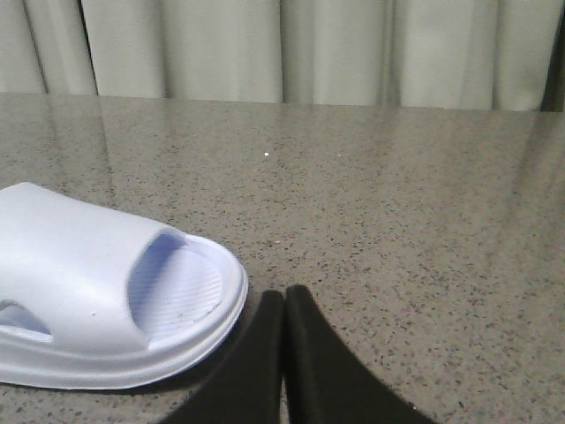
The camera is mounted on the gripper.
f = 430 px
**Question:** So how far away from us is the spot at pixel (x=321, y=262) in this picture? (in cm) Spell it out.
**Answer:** twenty-seven centimetres

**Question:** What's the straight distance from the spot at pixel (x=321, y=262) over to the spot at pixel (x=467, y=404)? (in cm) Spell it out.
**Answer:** eleven centimetres

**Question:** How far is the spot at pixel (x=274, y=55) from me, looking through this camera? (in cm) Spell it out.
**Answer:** fifty-nine centimetres

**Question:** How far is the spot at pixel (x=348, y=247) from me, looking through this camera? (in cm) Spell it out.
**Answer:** twenty-eight centimetres

